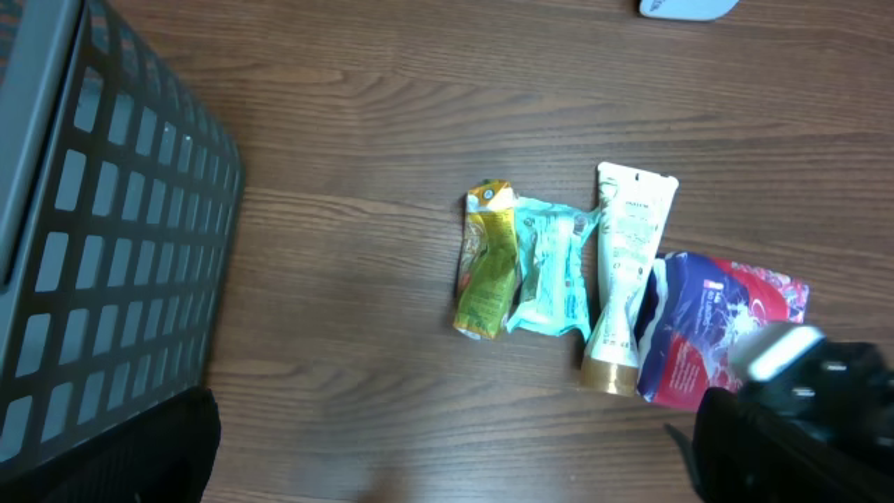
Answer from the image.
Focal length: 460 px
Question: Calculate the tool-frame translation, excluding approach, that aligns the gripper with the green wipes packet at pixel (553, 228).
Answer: Right 9.3 cm and down 8.6 cm.

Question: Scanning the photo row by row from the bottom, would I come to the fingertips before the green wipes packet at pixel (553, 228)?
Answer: Yes.

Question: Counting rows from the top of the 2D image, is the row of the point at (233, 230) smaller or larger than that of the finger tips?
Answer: Smaller.

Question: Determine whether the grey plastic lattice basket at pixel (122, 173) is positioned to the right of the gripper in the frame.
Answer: No.

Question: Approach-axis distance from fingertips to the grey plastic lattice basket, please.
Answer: 15.2 cm.

